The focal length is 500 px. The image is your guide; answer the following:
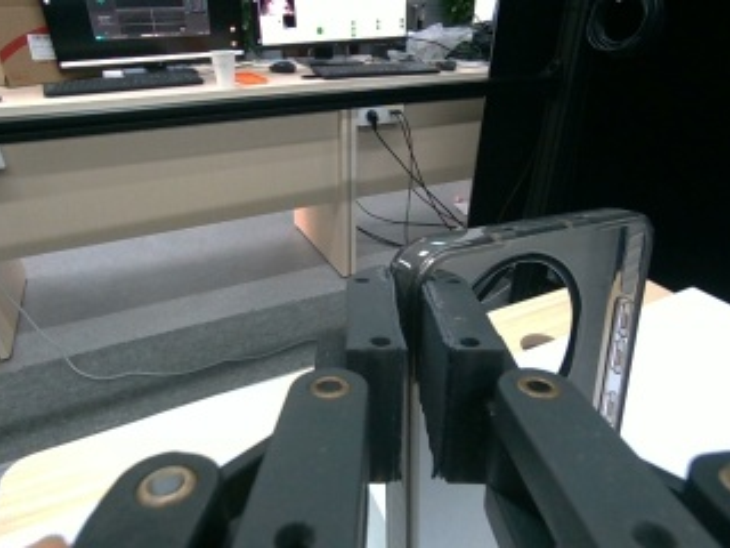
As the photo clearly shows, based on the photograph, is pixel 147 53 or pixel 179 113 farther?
pixel 147 53

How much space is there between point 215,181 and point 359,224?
0.875 metres

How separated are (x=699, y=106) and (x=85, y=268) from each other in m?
2.159

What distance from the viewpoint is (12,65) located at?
1465 mm

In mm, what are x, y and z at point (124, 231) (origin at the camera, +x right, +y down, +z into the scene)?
(-753, -132, 1532)

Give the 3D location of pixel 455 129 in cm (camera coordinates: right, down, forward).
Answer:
(33.2, -53.3, 181.7)

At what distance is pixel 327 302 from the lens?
182.5 cm

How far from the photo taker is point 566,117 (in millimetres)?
1389

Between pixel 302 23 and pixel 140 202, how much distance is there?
34.53 inches

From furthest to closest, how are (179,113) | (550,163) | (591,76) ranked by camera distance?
1. (550,163)
2. (591,76)
3. (179,113)

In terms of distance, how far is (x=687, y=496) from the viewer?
5.7 cm

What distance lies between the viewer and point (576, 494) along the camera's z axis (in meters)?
0.052

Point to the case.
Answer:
(562, 284)

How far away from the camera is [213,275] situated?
1.995 meters

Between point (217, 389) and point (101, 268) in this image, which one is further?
point (101, 268)

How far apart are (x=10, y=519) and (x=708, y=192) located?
136.2 cm

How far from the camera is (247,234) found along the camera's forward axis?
91.05 inches

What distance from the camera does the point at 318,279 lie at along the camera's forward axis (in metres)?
1.964
